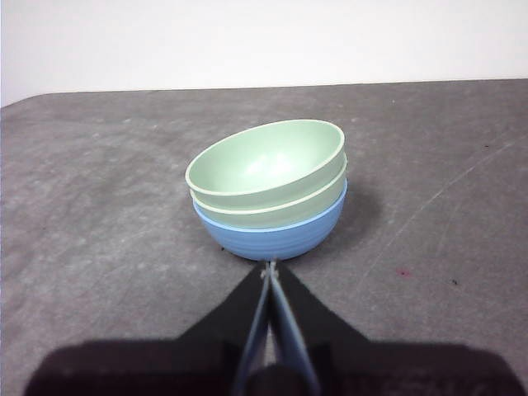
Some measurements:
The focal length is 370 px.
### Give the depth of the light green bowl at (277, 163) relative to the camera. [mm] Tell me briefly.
Close to 365mm.

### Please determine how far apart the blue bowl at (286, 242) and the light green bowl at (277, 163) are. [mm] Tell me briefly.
Around 106mm, point to point.

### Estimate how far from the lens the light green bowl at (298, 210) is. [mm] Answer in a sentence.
It's roughly 271mm from the lens.

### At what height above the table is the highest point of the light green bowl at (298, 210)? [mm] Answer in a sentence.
Its top is 70mm up.

